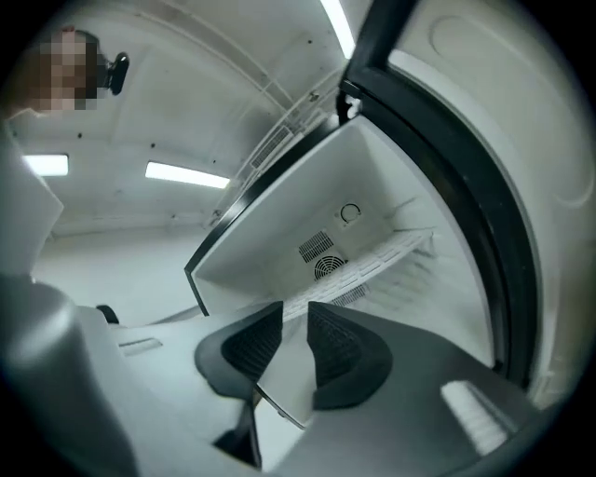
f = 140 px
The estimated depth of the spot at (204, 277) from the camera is 25.4 cm.
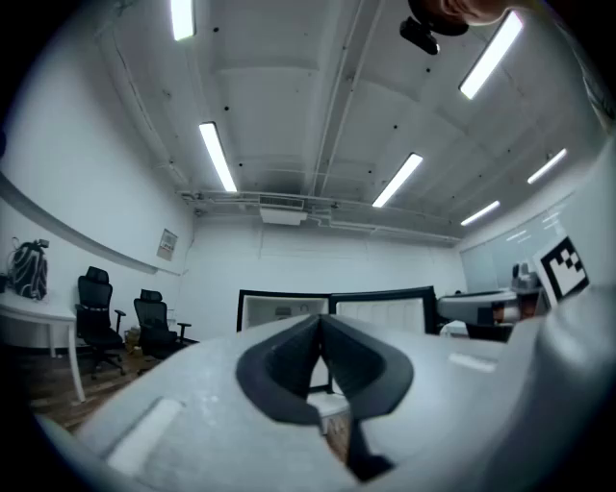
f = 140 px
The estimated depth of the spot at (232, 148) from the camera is 204.2 cm.
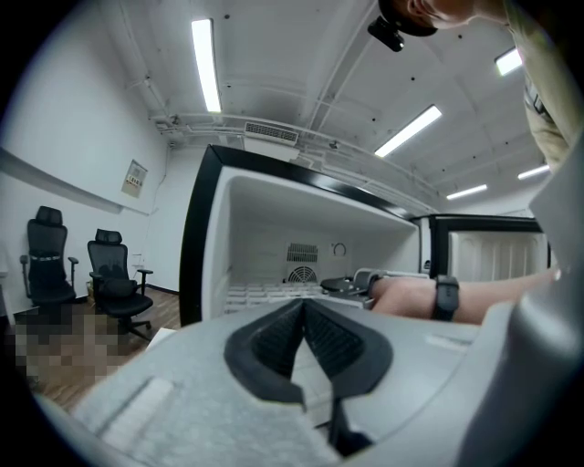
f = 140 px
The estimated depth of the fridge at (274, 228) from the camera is 33.7 cm.
